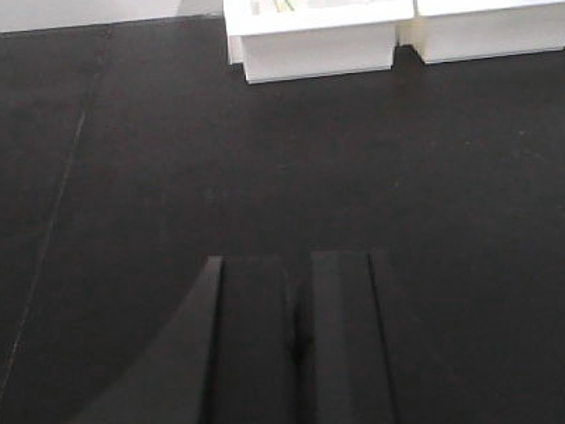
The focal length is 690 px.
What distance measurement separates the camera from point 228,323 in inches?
3.93

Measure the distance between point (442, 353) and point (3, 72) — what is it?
0.515 metres

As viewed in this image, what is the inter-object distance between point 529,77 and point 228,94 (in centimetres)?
25.4

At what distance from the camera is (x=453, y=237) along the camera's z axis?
404 mm

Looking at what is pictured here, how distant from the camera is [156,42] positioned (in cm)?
70.1

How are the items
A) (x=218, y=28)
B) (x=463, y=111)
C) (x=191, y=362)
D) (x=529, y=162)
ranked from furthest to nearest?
1. (x=218, y=28)
2. (x=463, y=111)
3. (x=529, y=162)
4. (x=191, y=362)

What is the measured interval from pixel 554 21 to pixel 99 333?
1.523 ft

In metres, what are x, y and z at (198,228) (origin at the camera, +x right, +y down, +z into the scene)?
(-0.051, 0.010, 0.430)

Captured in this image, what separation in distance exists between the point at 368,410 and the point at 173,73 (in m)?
0.578

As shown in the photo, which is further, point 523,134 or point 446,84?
point 446,84

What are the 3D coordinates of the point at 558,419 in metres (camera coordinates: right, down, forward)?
(0.115, 0.086, 0.301)

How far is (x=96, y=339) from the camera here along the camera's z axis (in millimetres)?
359

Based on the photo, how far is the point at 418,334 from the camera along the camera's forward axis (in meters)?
0.095

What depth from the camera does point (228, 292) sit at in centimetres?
10.7

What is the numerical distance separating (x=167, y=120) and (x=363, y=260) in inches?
18.23

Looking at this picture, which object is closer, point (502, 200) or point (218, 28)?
point (502, 200)

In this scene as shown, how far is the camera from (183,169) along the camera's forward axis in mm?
488

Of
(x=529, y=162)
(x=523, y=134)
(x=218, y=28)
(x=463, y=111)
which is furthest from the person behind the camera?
(x=218, y=28)

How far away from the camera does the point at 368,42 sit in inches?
23.03

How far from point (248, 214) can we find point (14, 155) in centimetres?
20.2

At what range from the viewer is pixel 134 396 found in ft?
0.272

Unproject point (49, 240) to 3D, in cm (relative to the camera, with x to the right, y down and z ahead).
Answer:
(-14.2, 1.7, 43.0)
